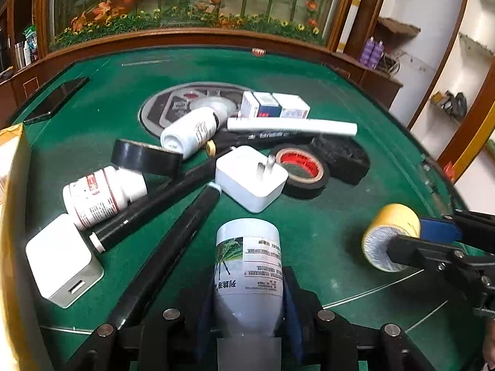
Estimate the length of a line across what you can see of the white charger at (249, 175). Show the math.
True span ≈ 4.5 cm
Opposite edges: (231, 198), (266, 156)
Span in the image = √((266 - 231)² + (198 - 156)²) = 55 px
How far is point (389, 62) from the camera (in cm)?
108.0
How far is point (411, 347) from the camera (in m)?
0.052
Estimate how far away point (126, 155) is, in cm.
13.7
